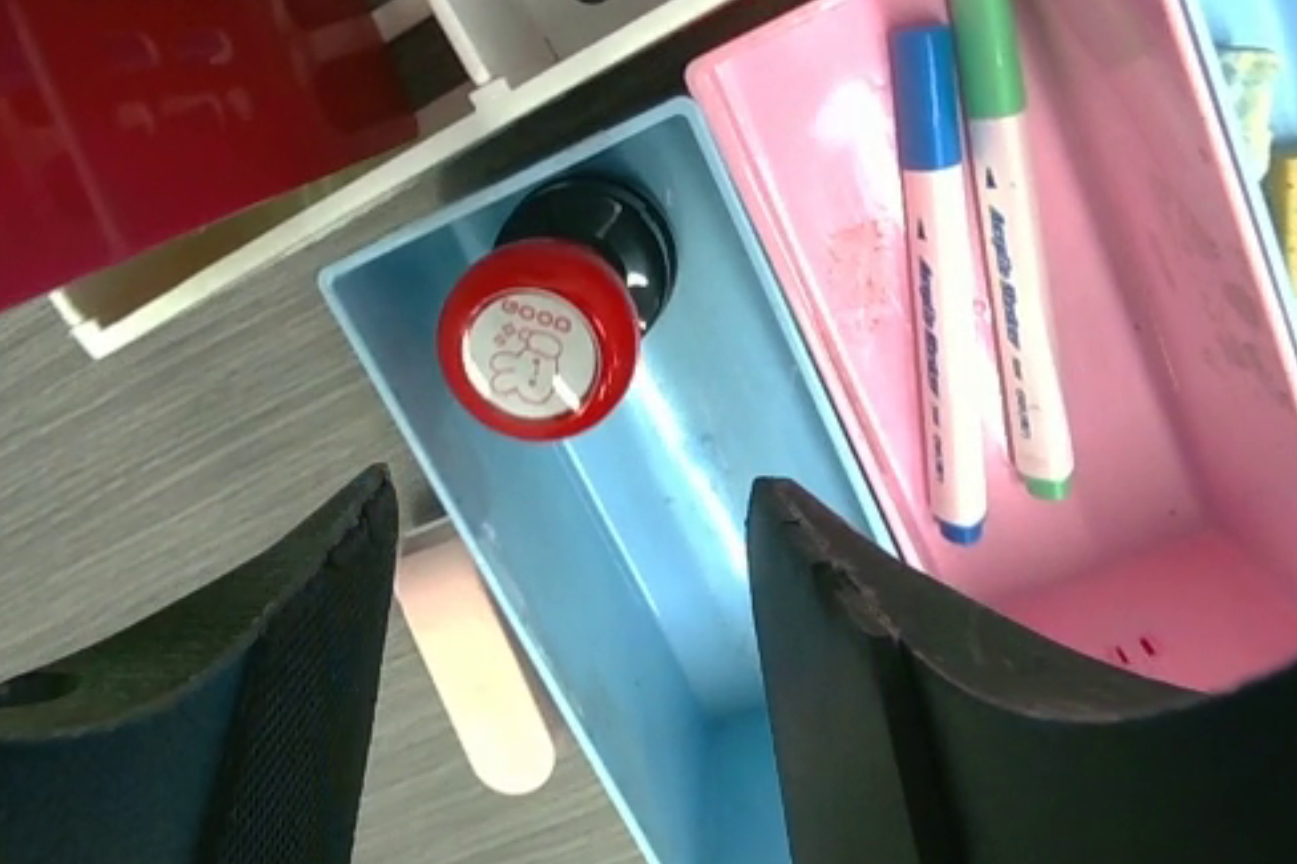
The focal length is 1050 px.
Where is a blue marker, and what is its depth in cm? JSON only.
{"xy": [926, 73], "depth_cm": 22.3}
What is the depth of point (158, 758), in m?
0.064
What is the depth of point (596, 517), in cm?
26.9
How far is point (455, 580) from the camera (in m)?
0.247
